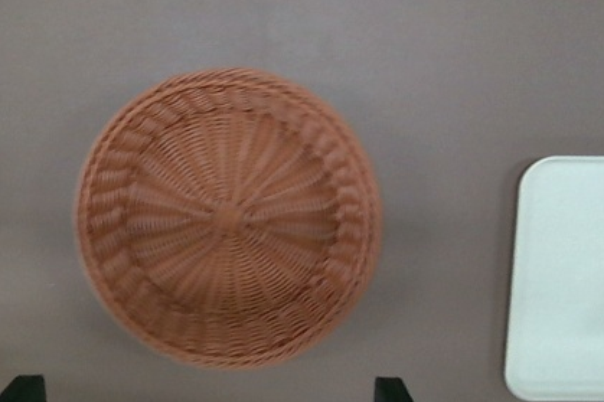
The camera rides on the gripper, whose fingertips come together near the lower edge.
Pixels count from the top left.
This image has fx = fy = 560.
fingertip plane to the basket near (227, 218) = 41.6 cm.
